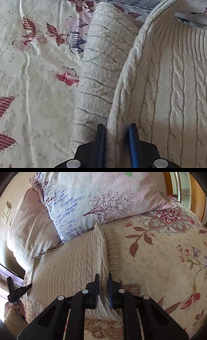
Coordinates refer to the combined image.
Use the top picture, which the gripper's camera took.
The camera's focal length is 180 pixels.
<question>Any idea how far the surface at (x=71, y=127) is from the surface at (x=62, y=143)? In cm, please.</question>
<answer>The distance is about 1.4 cm.</answer>
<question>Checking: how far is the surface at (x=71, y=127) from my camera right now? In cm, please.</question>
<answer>Close to 13.6 cm.</answer>
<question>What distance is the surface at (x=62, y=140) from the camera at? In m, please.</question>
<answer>The camera is 0.130 m from the surface at (x=62, y=140).</answer>
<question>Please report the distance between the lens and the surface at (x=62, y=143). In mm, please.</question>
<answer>129 mm.</answer>
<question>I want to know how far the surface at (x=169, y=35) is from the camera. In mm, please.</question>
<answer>The camera is 174 mm from the surface at (x=169, y=35).</answer>
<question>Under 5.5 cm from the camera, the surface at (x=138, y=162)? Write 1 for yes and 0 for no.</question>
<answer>0</answer>
